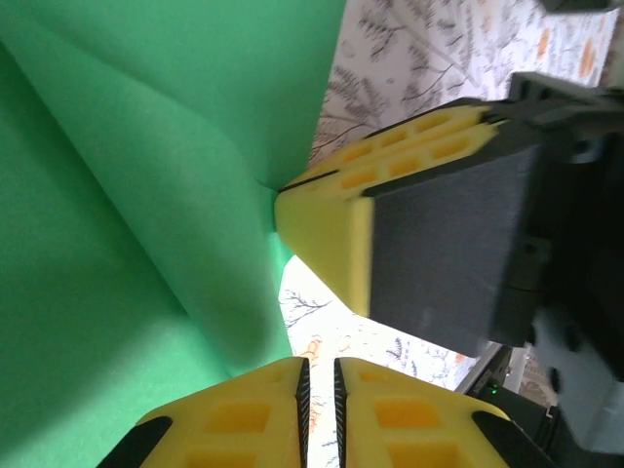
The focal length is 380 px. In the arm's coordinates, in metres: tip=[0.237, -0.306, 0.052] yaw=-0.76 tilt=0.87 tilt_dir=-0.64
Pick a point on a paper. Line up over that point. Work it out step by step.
Paper: pixel (128, 245)
Spot straight below the gripper: (240, 326)
Gap right in the image ≈ -0.025 m
Gap up in the image ≈ 0.033 m
Image right, in the arm's axes = (cos(yaw), sin(yaw)) = (cos(-0.76), sin(-0.76)) = (0.725, -0.689)
Image up, in the arm's axes = (-sin(yaw), cos(yaw)) = (0.689, 0.725)
Move = gap right × image right + gap up × image up = -0.025 × (0.725, -0.689) + 0.033 × (0.689, 0.725) = (0.005, 0.041) m
Goal = tip + move = (0.237, -0.306) + (0.005, 0.041) = (0.242, -0.265) m
Distance to move = √(0.005² + 0.041²) = 0.041 m
Already lined up (within 0.02 m)? 0.041 ≥ 0.02, so no
